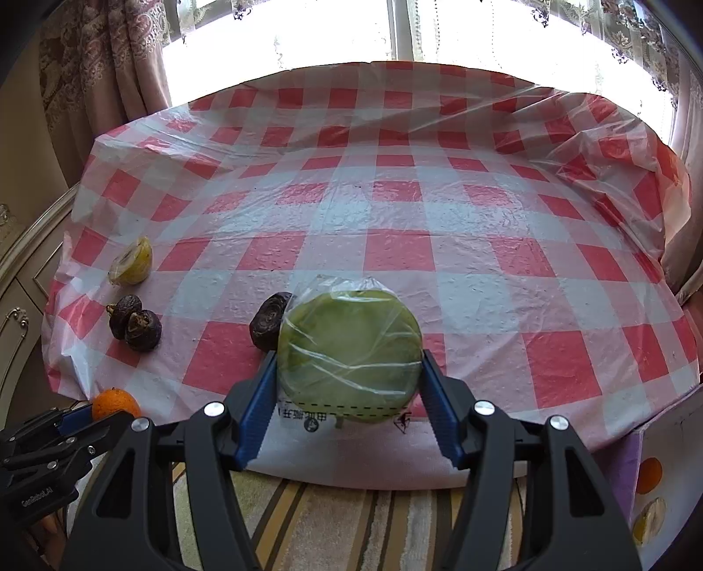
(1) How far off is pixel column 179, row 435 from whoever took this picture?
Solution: Roughly 64 millimeters
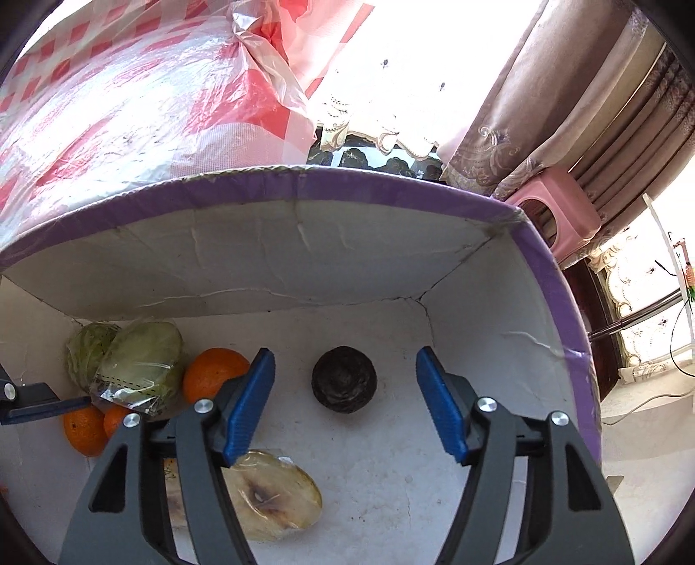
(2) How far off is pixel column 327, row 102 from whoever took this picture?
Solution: Roughly 757 millimeters
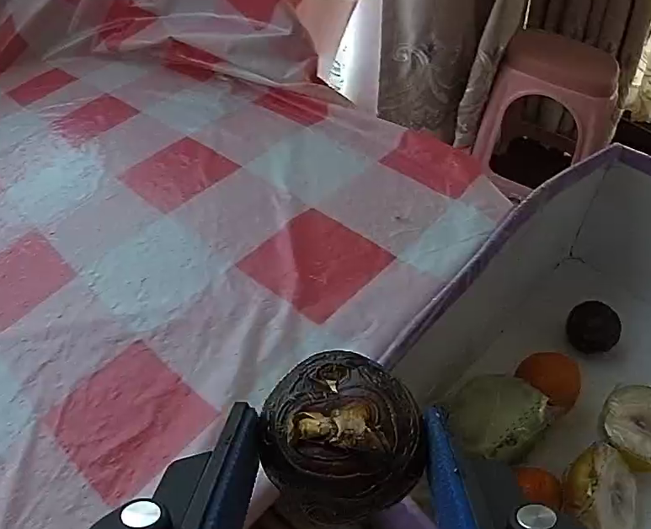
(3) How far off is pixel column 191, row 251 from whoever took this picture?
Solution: Roughly 253 millimeters
